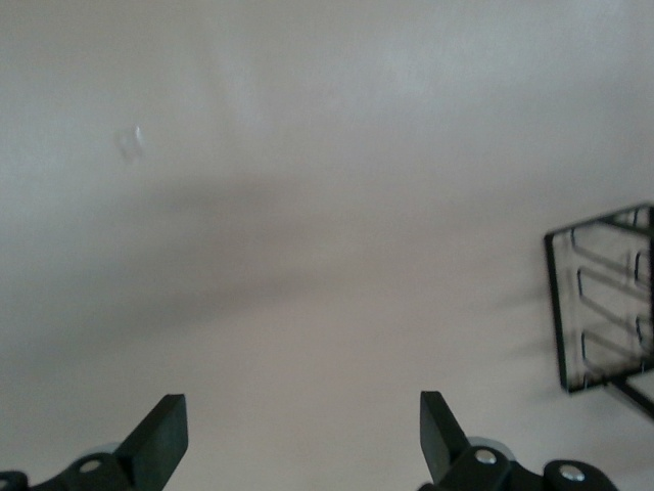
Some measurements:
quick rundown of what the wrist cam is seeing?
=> Mostly a plain, pale, slightly glossy surface with soft shadows across it. A black wire-frame rack sits at the right edge, partly cut off. Two black gripper fingers poke in from the bottom, with nothing between them.
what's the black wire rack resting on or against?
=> a pale, slightly shiny surface
How far into the scene is the spot at pixel (48, 97), counting from the camera?
=> 36.7 centimeters.
What's the straight distance from the spot at pixel (354, 152) over to the holder located at (605, 299)?
=> 36.1 centimeters.
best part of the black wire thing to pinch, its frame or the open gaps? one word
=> Frame
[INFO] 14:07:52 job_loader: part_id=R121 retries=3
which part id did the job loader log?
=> The job loader logged part id R121.
